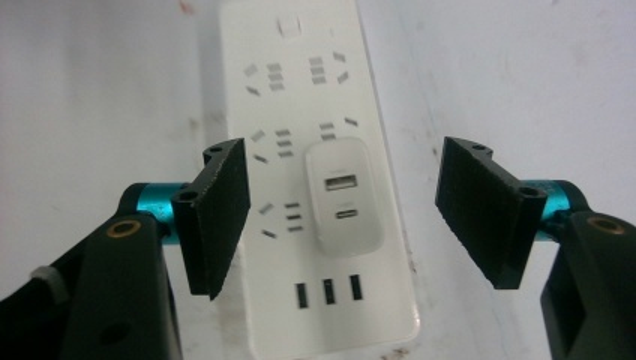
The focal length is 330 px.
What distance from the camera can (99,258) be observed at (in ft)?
0.208

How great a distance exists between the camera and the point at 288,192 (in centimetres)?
17.9

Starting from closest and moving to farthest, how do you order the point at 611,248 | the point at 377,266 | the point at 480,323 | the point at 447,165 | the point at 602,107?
the point at 611,248, the point at 447,165, the point at 377,266, the point at 480,323, the point at 602,107

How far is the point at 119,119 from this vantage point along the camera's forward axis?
0.225m

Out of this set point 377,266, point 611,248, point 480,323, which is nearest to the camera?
point 611,248

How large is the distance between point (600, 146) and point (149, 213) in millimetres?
262

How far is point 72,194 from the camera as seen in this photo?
0.214 m

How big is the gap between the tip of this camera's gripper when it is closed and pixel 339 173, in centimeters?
6.9

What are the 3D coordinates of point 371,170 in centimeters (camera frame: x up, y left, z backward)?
(0.5, -3.0, -18.0)

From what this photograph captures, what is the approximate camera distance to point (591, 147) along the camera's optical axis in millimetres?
210

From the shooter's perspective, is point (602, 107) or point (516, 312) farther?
point (602, 107)

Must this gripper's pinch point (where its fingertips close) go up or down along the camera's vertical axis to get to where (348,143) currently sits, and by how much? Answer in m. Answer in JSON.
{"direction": "up", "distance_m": 0.027}

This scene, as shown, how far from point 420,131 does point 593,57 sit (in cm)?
13.4

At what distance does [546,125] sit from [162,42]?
0.898ft

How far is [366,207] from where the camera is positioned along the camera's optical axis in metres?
0.176

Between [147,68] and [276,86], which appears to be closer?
[276,86]

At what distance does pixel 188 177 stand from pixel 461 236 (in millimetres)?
172

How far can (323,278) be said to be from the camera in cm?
16.9

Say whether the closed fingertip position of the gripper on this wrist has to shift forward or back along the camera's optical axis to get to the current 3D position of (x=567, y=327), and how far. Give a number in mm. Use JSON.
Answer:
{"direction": "back", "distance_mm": 48}

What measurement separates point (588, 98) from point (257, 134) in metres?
0.221

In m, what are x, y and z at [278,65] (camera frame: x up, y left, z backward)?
(0.069, 0.024, -0.197)

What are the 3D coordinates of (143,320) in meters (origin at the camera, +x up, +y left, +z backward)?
(-0.022, 0.027, -0.051)

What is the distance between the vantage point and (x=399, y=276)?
167mm

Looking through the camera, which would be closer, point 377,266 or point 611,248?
point 611,248

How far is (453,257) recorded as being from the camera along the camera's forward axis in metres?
0.198

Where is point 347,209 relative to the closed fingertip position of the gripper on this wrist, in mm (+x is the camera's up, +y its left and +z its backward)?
(-9, -7, -64)

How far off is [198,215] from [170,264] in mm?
148
